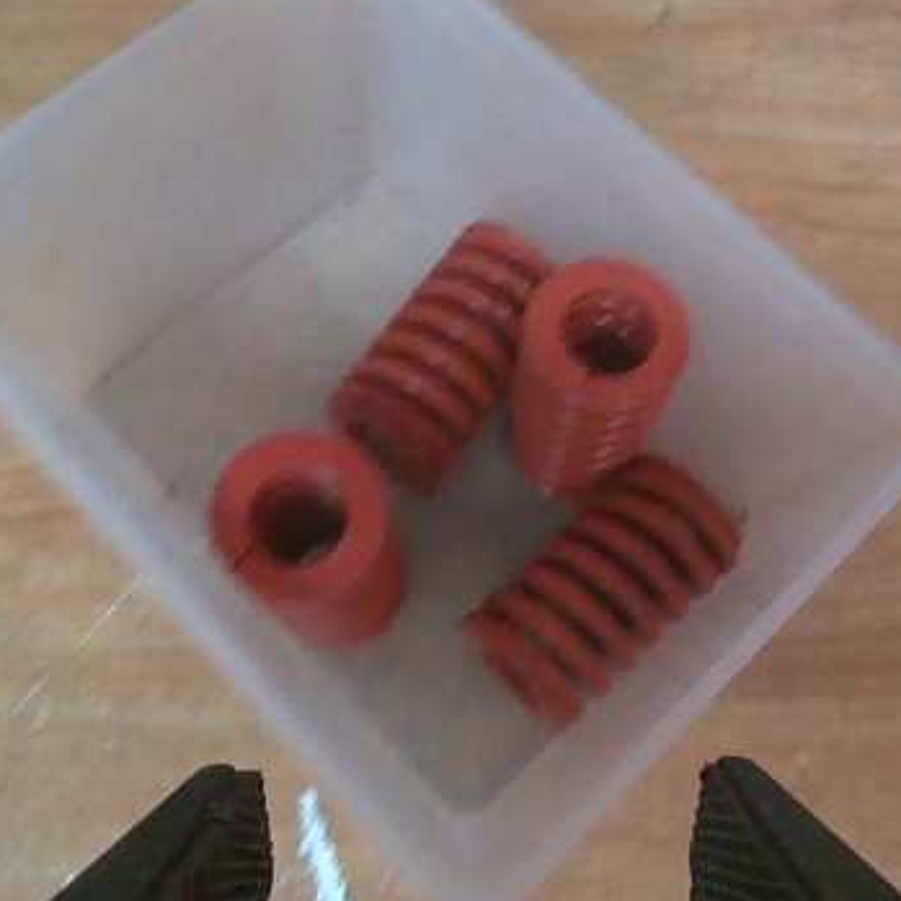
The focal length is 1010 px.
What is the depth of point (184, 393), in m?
0.23
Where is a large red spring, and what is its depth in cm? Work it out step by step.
Pixel: (651, 540)
Opposite edges: (558, 538), (658, 639)
Size in pixels = √((658 - 558)² + (639 - 538)²) = 142 px
True size ≈ 2.6 cm
Distance from the camera = focal length × true size / size in pixels = 1010 × 2.6 / 142 = 18.5 cm
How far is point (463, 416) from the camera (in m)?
0.20
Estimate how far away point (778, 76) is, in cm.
26.3
